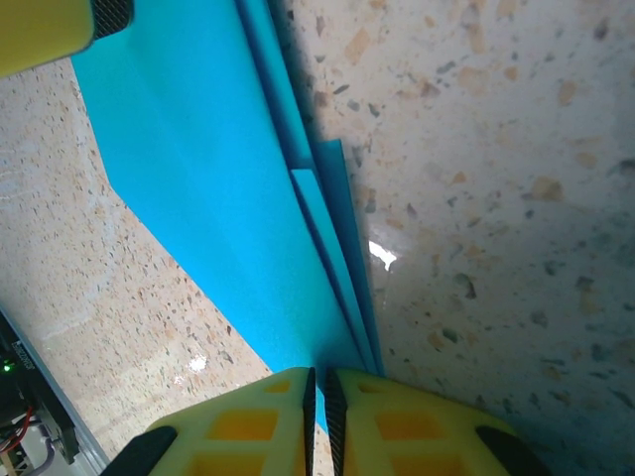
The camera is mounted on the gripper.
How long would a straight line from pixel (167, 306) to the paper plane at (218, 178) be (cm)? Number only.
7.0
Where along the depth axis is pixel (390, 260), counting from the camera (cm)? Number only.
7.2
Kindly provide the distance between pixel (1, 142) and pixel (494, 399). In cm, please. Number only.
27.2
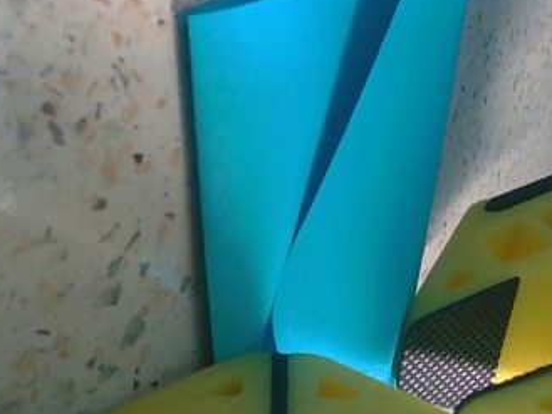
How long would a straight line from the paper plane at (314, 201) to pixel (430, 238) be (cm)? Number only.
8.5
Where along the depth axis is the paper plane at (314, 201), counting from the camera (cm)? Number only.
9.5
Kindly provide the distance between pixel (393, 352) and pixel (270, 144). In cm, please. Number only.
6.1
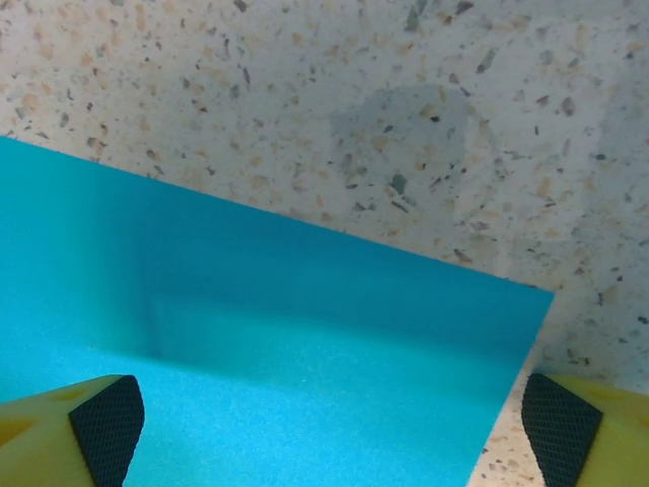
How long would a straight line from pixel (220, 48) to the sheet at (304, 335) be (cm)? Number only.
6.7
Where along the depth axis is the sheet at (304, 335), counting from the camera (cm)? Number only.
9.8
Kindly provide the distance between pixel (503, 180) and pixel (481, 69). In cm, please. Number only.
2.2
